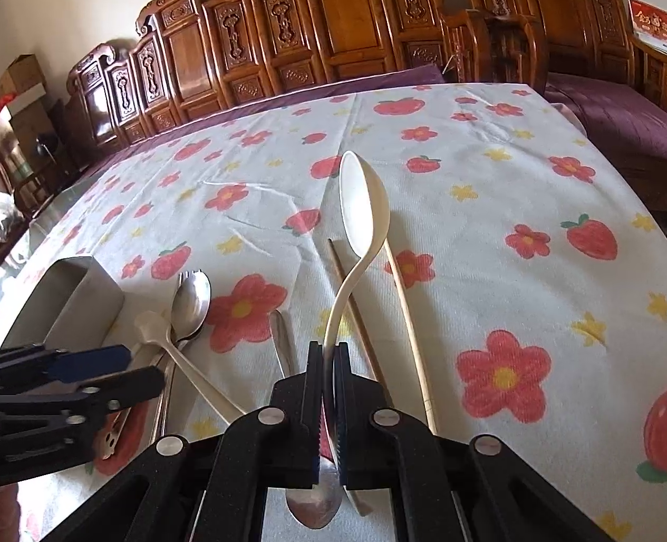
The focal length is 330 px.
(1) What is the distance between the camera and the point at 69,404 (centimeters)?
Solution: approximately 9.6 centimeters
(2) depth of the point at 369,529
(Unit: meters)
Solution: approximately 0.115 meters
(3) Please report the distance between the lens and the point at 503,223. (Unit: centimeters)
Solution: approximately 22.8 centimeters
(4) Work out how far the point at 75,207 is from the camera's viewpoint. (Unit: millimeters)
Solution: approximately 592 millimeters
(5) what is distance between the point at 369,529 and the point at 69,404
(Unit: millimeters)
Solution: approximately 146 millimeters
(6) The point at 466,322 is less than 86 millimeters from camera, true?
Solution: no
